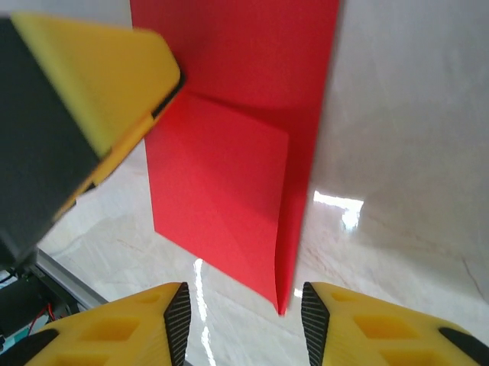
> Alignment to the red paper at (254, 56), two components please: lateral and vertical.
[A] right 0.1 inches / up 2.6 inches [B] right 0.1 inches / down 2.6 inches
A
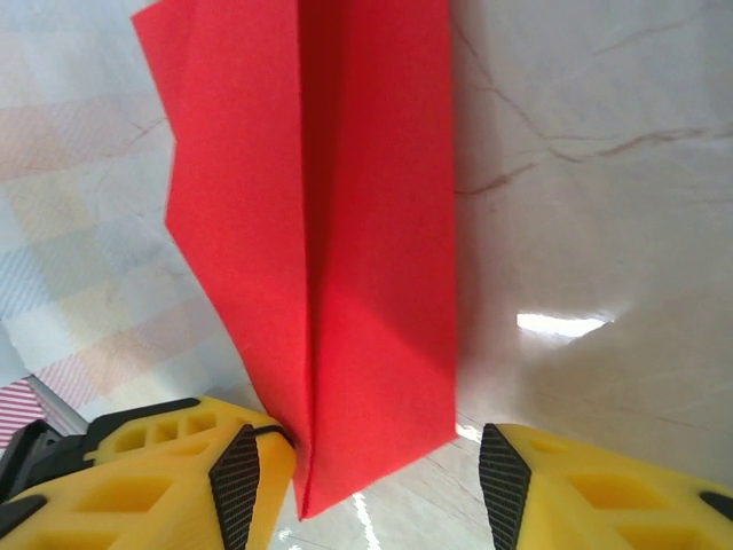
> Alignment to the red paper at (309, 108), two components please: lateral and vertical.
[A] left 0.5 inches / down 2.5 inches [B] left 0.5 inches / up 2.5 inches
B
